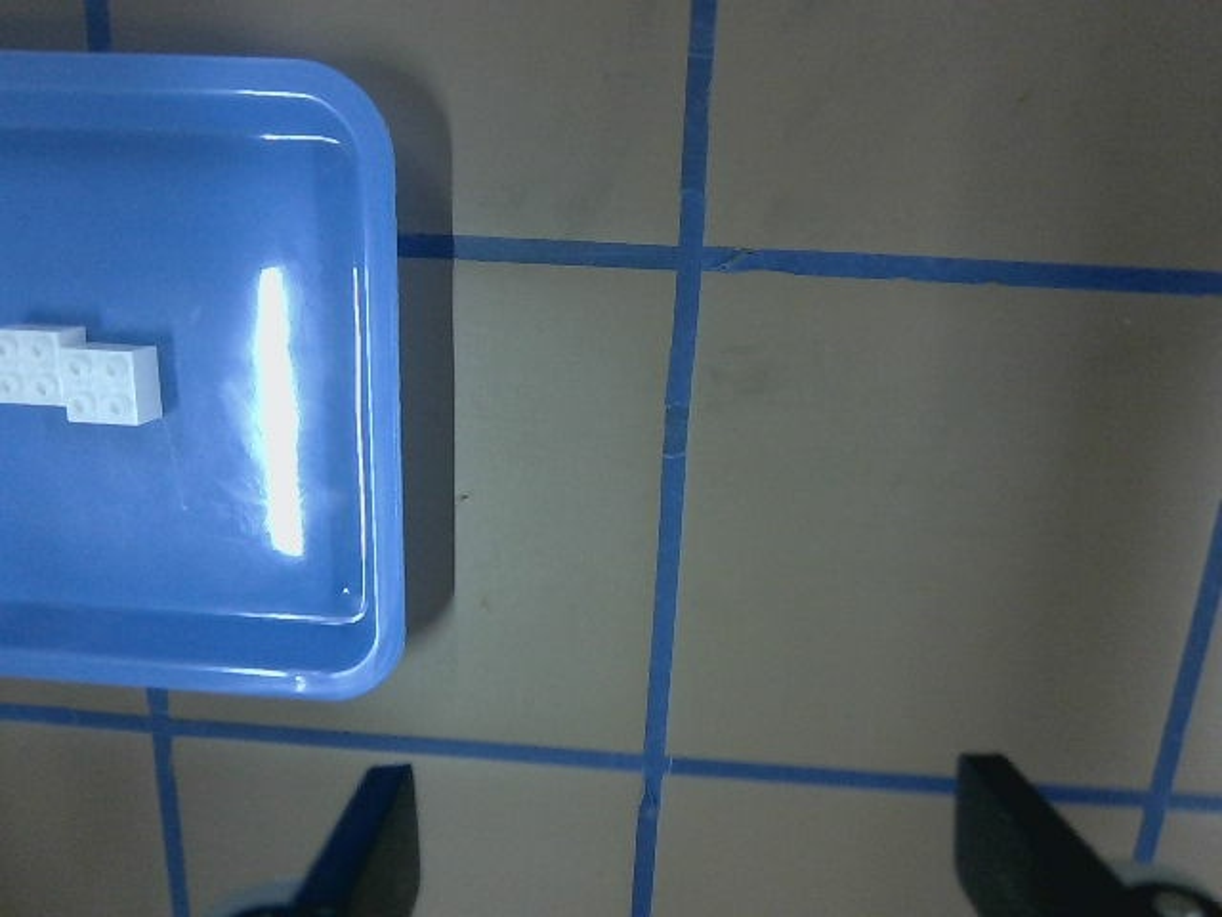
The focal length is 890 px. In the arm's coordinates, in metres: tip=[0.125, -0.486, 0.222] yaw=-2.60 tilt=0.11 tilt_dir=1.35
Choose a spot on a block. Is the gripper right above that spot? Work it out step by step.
Block: pixel (111, 381)
Going straight down, the gripper lands at: (682, 488)
Gap right in the image: about -0.240 m
Gap up in the image: about 0.053 m
Image right, in the arm's axes = (cos(yaw), sin(yaw)) = (cos(-2.60), sin(-2.60)) = (-0.857, -0.516)
Image up, in the arm's axes = (-sin(yaw), cos(yaw)) = (0.516, -0.857)
Move = gap right * image right + gap up * image up = -0.240 * (-0.857, -0.516) + 0.053 * (0.516, -0.857) = (0.233, 0.078) m
Goal = tip + move = (0.125, -0.486) + (0.233, 0.078) = (0.358, -0.408) m
Distance to move = sqrt(0.233^2 + 0.078^2) = 0.246 m
Lined up (within 0.02 m)? 0.246 >= 0.02, so no
